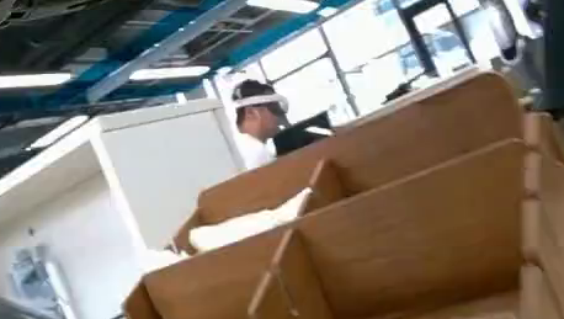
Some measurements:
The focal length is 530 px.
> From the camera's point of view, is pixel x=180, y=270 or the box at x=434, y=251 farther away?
pixel x=180, y=270
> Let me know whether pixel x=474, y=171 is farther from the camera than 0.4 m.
no
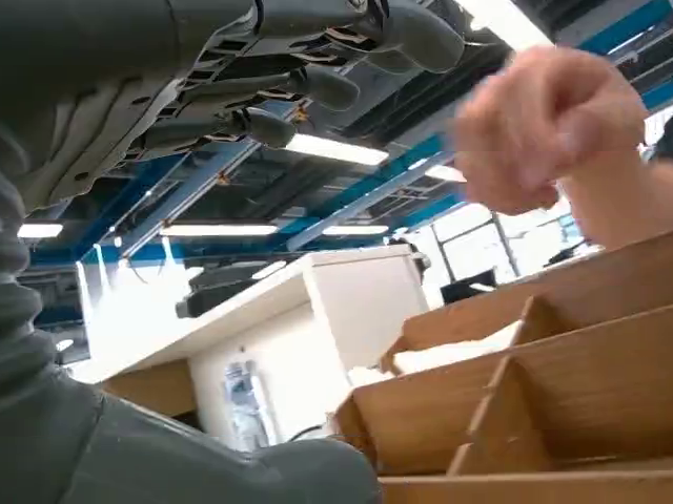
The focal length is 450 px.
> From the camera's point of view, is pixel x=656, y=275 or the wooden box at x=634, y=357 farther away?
pixel x=656, y=275
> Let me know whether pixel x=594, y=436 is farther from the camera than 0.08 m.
yes
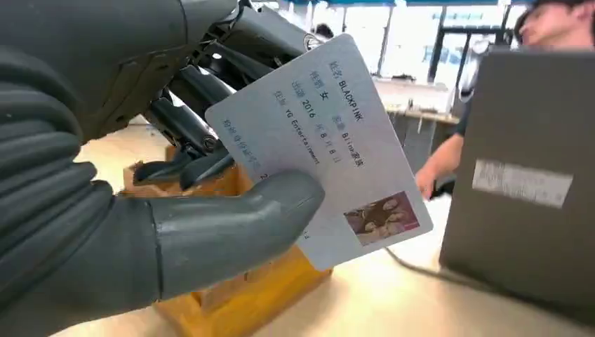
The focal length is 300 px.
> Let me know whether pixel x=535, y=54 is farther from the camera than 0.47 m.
no
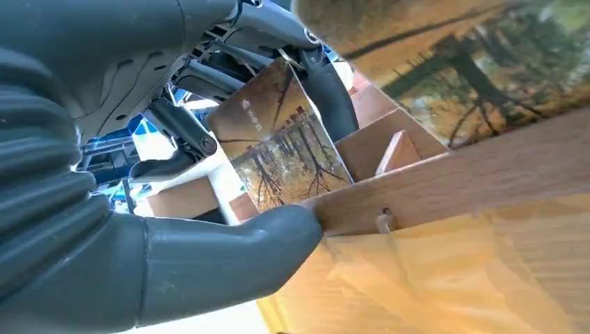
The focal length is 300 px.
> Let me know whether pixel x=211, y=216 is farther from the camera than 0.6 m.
yes
